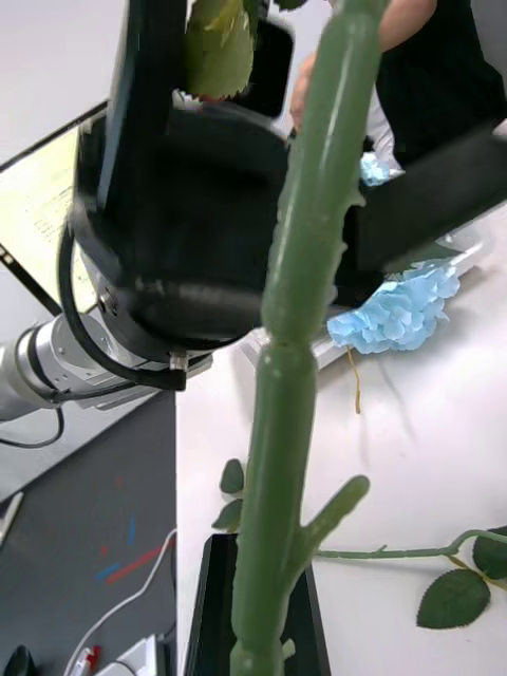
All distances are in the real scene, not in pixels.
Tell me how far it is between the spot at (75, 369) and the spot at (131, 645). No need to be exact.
The distance is about 1525 mm.
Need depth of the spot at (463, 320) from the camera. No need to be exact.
It's 518 mm away.
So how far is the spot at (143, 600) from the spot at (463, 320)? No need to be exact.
That's roughly 1566 mm.
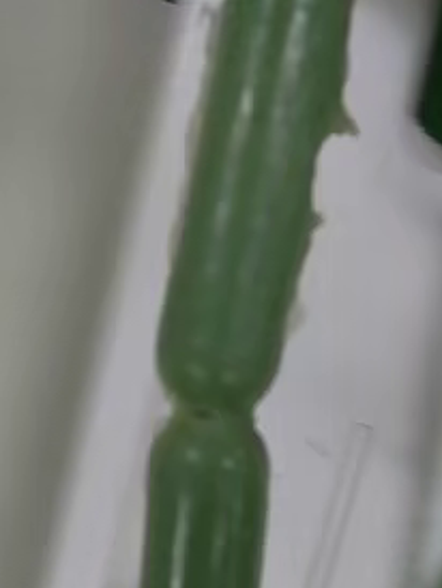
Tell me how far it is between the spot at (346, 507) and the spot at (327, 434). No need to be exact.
The distance is about 21 mm.
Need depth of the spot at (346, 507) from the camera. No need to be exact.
It's 232 mm away.
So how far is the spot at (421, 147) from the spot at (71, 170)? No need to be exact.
That's roughly 94 mm.
